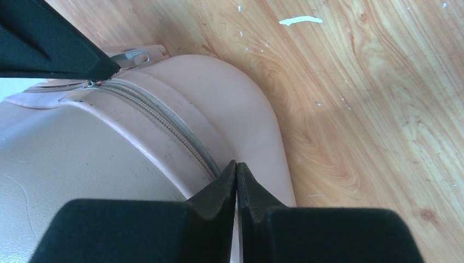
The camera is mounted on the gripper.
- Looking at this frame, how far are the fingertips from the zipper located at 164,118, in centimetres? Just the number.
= 5.1
